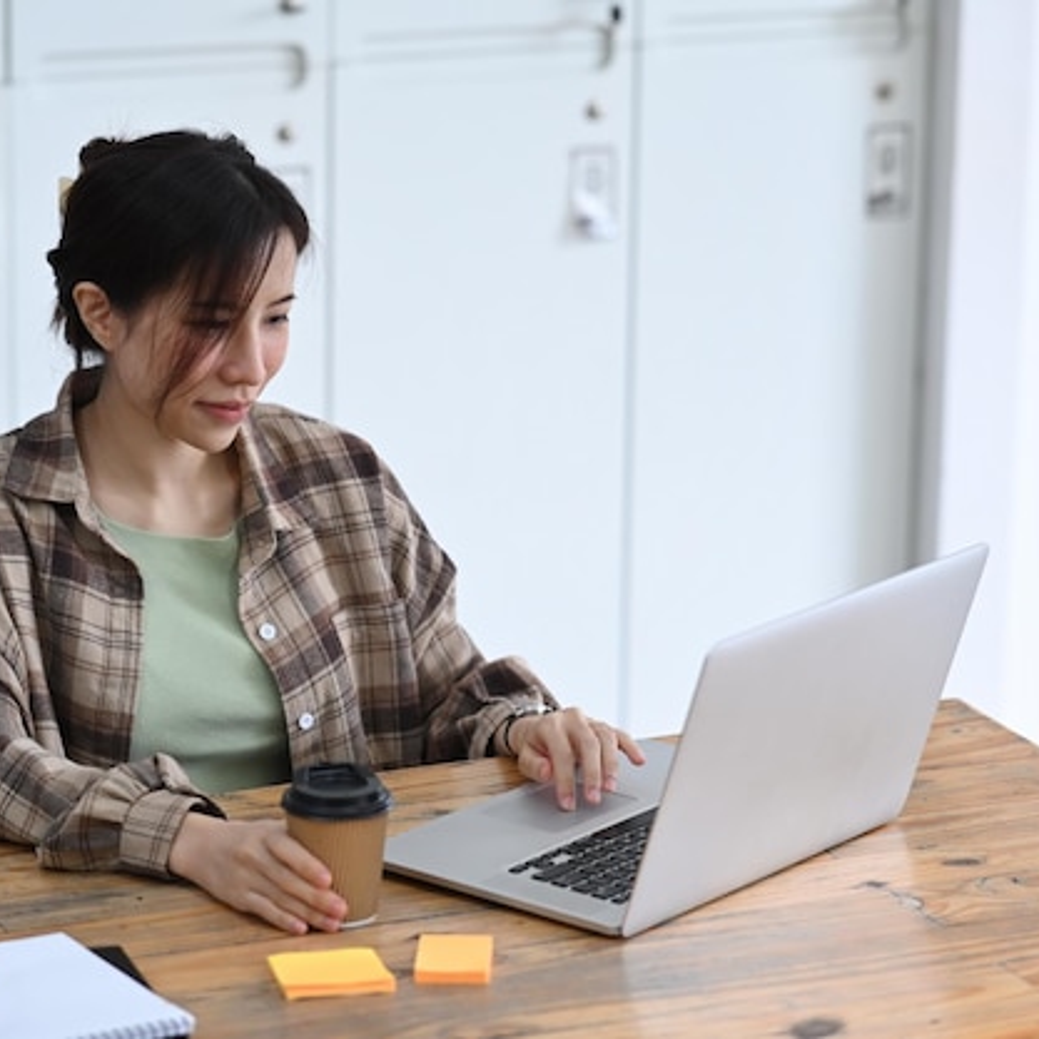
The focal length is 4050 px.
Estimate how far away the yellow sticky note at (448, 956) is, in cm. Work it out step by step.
Opposite edges: (414, 959), (493, 959)
Real size ≈ 5.7 cm
Size in the image = 493 − 414 = 79 px
Depth = focal length × real size ÷ size in the image = 4050 × 5.7 ÷ 79 = 292.2 cm
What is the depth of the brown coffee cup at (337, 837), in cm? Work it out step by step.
Opposite edges: (362, 767), (344, 927)
Real size ≈ 11.7 cm
Size in the image = √((362 − 344)² + (927 − 767)²) = 161 px
Depth = focal length × real size ÷ size in the image = 4050 × 11.7 ÷ 161 = 294.3 cm
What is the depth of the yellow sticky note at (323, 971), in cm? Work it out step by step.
Opposite edges: (273, 977), (388, 968)
Real size ≈ 8.1 cm
Size in the image = √((388 − 273)² + (977 − 968)²) = 115 px
Depth = focal length × real size ÷ size in the image = 4050 × 8.1 ÷ 115 = 285.3 cm
